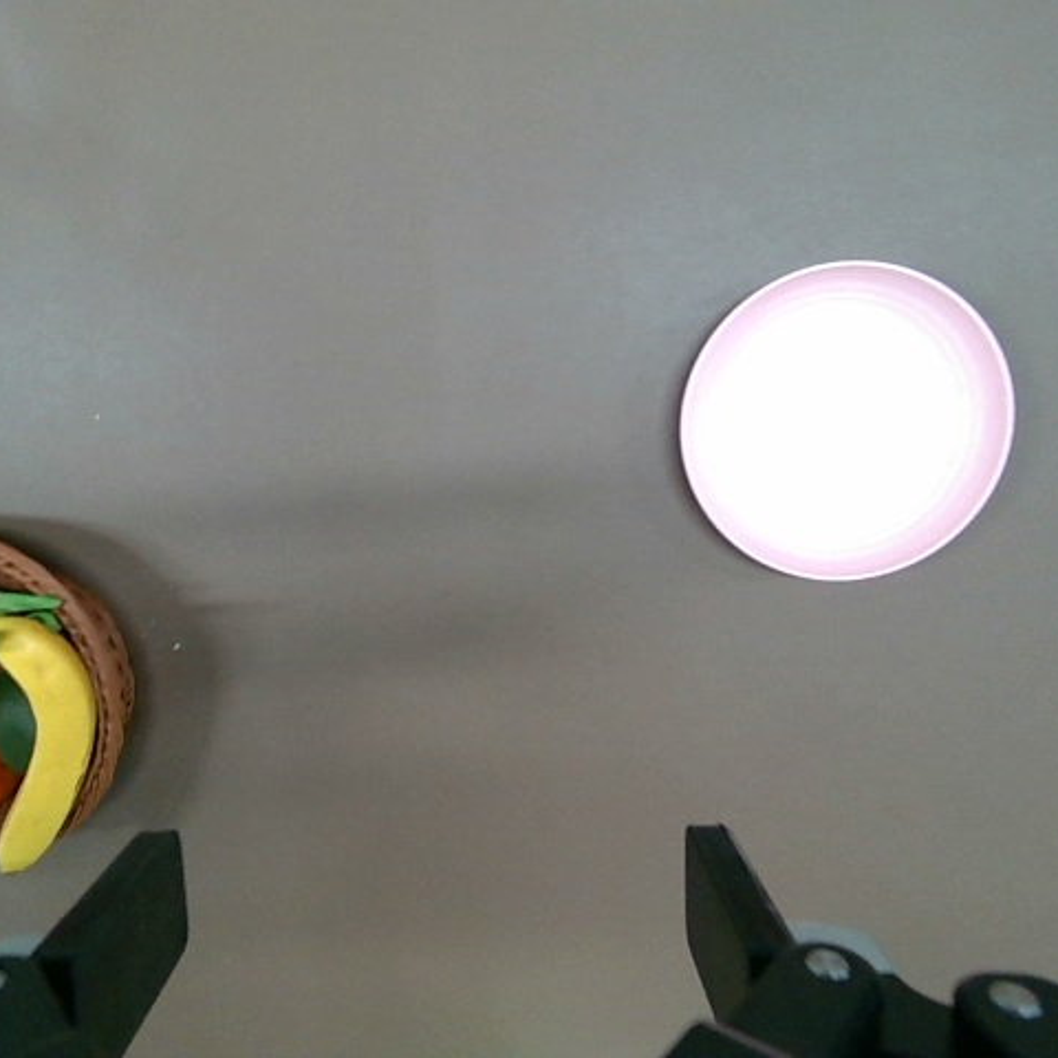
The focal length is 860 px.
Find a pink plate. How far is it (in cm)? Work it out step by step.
Location: (847, 397)
Endpoints: (682, 420), (1012, 420)
Size in pixels = 1012 - 682 = 330 px
Real size: about 19.8 cm
Depth = focal length * real size / size in pixels = 860 * 19.8 / 330 = 51.6 cm
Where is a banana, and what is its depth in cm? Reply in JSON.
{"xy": [38, 660], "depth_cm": 54.3}
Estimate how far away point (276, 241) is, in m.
0.579
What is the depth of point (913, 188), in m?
0.518
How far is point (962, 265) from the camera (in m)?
0.521
